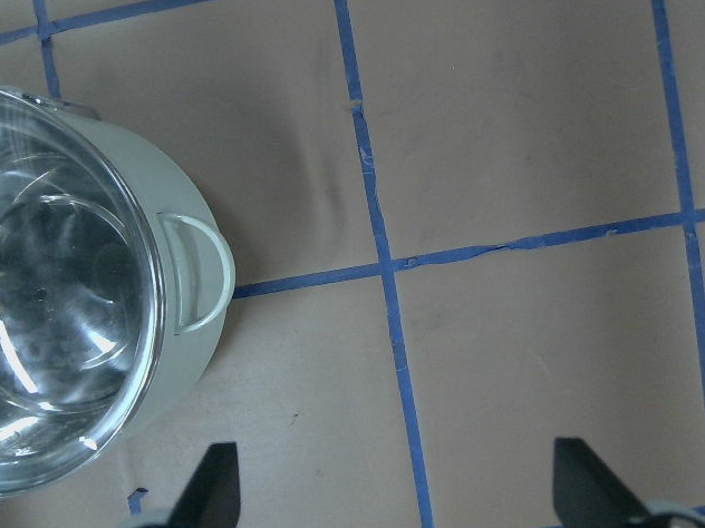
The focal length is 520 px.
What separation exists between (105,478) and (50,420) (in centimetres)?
10.0

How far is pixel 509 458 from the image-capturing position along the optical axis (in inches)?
16.37

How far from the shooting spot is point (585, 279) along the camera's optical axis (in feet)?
1.317

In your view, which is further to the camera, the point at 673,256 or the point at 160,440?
the point at 160,440

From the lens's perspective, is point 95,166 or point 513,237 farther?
point 513,237

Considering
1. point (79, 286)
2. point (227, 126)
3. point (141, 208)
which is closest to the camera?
point (141, 208)

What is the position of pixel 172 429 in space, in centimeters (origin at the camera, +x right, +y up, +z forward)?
(-15.1, -13.9, 43.4)

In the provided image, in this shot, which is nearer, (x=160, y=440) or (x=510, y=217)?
(x=510, y=217)

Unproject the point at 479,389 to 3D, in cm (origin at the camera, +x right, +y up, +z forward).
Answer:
(10.1, -10.0, 41.3)

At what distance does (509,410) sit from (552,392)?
0.121 feet

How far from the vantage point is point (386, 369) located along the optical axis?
1.370ft

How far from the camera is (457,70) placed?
0.397m

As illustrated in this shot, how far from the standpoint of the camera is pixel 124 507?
0.443 metres

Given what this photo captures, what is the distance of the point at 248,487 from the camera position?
0.433 meters

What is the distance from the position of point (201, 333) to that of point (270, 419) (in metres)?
0.120

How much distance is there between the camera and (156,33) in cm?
41.1

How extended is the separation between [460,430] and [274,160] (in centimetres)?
26.2

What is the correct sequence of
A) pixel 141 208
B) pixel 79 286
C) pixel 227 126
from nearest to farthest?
pixel 141 208 < pixel 79 286 < pixel 227 126

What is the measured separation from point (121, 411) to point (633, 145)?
1.311 feet

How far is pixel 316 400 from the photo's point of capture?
16.68 inches

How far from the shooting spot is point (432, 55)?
1.305ft

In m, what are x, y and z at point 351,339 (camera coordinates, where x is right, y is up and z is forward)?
(0.000, -0.061, 0.418)

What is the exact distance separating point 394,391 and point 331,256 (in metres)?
0.120
